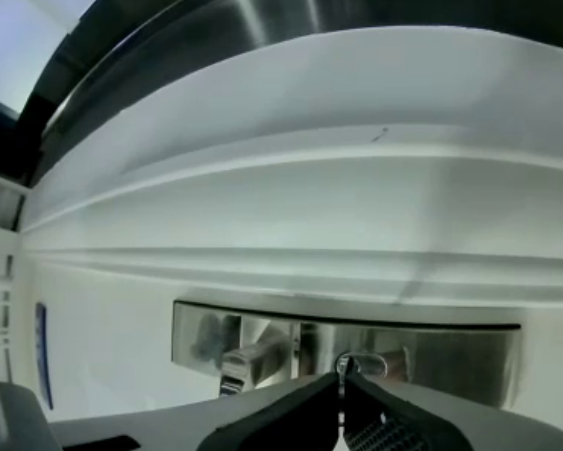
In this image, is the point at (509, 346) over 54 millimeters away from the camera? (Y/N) Y
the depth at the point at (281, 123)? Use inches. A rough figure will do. Somewhere near 8 inches.
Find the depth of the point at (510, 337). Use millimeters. About 98 millimeters.
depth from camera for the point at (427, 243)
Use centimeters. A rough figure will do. The camera is 12 centimeters from the point at (427, 243).
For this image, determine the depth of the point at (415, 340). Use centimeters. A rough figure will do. Looks like 13 centimeters.
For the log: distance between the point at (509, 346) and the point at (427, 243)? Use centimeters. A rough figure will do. Straight line: 11 centimeters.
